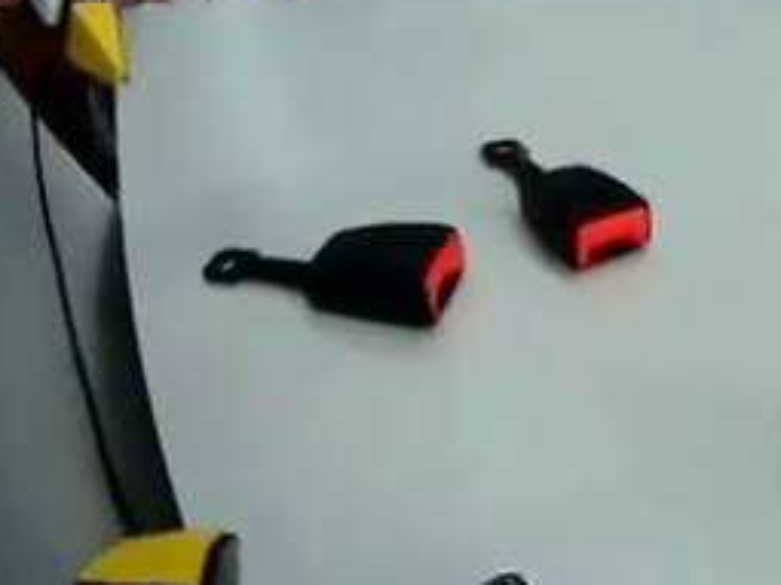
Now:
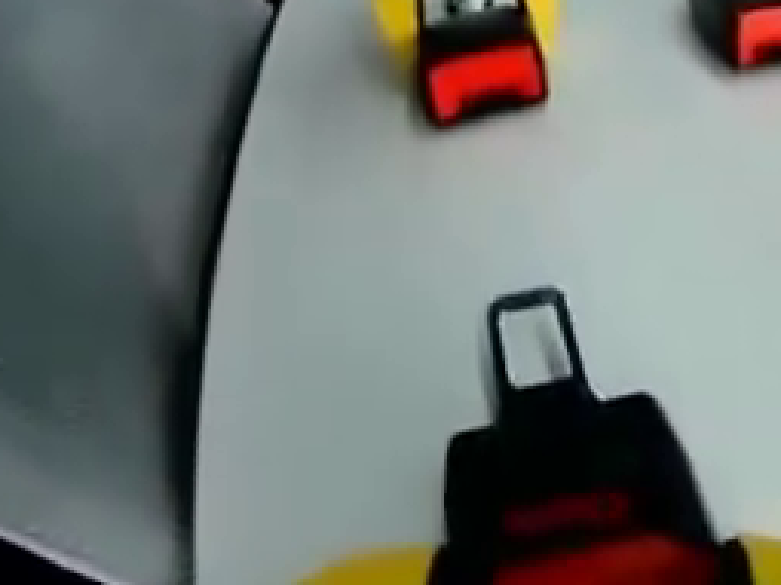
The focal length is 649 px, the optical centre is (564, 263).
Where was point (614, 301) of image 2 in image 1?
[540, 486]
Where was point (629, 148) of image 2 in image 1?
[508, 353]
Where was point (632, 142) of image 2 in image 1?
[509, 347]
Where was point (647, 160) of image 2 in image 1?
[526, 363]
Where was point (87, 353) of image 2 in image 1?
out of view
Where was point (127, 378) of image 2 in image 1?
out of view
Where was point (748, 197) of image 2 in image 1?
[613, 384]
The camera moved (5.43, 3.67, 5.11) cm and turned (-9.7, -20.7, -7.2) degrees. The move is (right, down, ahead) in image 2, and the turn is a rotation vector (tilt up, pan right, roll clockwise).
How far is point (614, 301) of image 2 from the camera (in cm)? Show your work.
Match in image 1: (540, 486)
Lens distortion: too large to triangulate
Depth ≈ 18.3 cm
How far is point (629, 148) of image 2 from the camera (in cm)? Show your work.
Match in image 1: (508, 353)
Lens distortion: small
With the camera's turn undone = (508, 353) rotated by (9.7, 20.7, 7.2) degrees = (742, 250)
Shift in x = 742 − 629 = 113 px
Pixels from centre = 742 − 564 = 178 px
Depth = (focal length × move right − pixels from centre × move ahead) ÷ shift = (649 × 5.43 − 178 × 5.11) ÷ 113 = (3524.07 − 909.58) ÷ 113 = 2614.49 ÷ 113 = 23.1 cm
